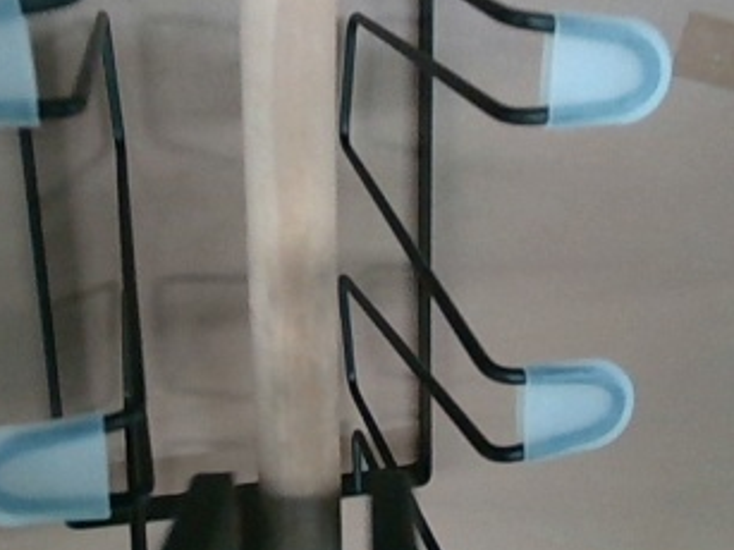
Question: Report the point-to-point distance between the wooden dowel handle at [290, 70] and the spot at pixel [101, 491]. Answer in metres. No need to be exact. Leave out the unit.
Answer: 0.08

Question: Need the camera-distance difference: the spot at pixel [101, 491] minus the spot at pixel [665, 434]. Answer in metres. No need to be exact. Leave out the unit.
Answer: -0.22

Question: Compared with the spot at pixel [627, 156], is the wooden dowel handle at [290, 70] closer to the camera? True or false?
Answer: true

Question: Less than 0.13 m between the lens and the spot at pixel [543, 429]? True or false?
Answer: false

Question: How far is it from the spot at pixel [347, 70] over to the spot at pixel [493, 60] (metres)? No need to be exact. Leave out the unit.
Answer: 0.05

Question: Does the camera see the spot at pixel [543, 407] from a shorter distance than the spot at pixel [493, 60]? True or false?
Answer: true

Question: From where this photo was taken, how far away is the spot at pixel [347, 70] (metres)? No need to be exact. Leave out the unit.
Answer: 0.30

